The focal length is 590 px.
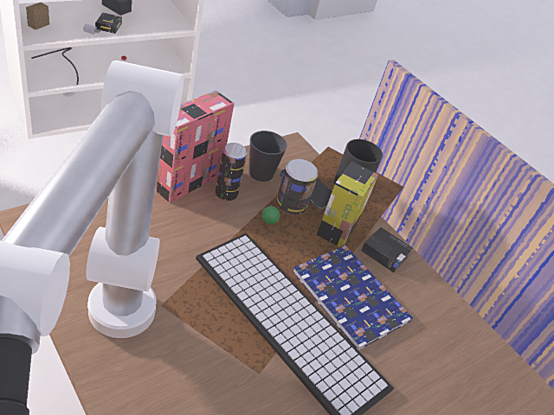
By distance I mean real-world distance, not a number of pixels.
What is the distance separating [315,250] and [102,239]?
505 millimetres

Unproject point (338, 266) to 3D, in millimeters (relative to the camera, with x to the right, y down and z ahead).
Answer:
(130, 125, 1242)

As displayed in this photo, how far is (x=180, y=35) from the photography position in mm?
2268

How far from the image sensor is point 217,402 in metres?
0.98

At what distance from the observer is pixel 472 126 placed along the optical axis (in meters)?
1.46

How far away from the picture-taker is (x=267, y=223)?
4.266 feet

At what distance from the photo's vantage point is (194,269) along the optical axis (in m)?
1.17

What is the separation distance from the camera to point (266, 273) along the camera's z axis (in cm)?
118.2

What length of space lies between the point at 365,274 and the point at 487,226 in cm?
44.8

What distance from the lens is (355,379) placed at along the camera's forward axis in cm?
104.8

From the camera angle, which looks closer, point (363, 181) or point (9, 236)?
point (9, 236)

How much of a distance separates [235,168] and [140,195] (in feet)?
1.31

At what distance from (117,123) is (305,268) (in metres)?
0.58

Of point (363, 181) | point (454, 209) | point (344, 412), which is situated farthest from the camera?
point (454, 209)

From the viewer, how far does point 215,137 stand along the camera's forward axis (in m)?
1.28

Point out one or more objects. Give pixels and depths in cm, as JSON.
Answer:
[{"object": "keyboard", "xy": [295, 328], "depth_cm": 110.2}, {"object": "box", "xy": [346, 204], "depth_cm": 122.5}, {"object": "ball", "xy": [270, 215], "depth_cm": 128.1}]

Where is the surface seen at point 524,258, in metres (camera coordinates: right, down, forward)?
(0.598, 0.125, 1.449)
